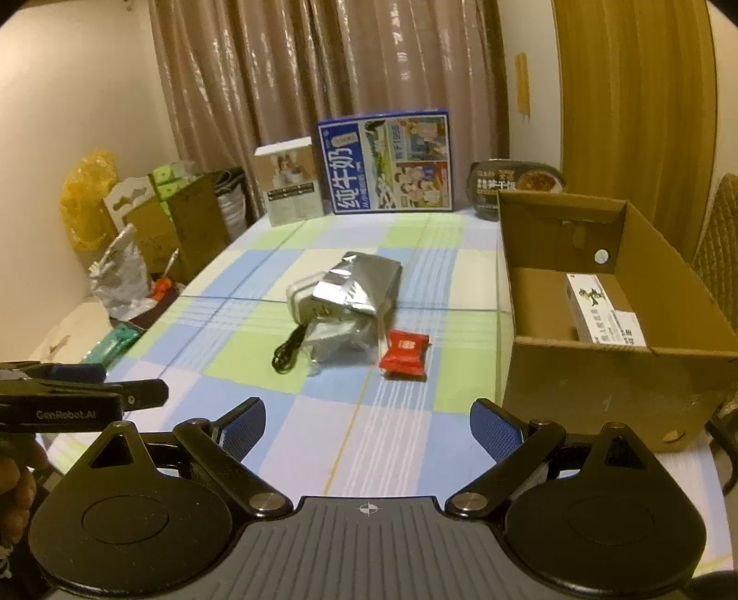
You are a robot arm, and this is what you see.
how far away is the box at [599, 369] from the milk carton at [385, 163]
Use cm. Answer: 60.8 cm.
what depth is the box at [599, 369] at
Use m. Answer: 0.190 m.
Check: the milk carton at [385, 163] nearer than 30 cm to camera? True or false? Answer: False.
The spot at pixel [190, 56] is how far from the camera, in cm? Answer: 127.6 cm.
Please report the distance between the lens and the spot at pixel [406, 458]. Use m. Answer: 0.284 m.
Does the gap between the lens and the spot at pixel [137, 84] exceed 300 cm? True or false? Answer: False.
